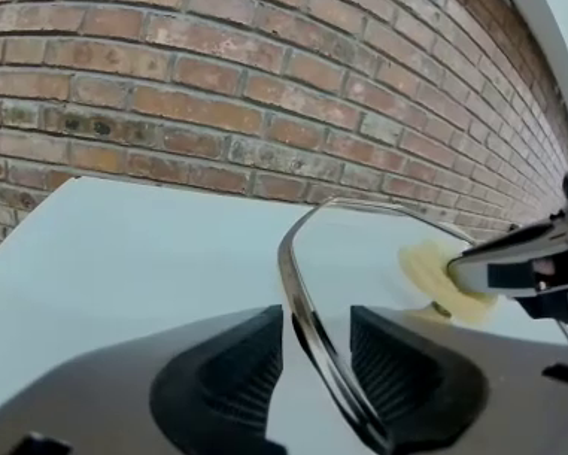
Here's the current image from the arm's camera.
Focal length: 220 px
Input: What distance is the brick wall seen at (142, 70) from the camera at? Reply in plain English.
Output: Approximately 296 mm.
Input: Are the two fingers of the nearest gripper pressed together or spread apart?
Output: The two fingers are spread apart, with a gap between them.
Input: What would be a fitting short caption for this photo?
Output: Gripper at a shiny curved rim by a brick wall
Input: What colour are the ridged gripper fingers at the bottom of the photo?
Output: The ridged gripper fingers are black.
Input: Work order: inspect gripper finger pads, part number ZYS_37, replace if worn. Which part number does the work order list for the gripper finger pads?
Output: The work order lists part number ZYS_37.
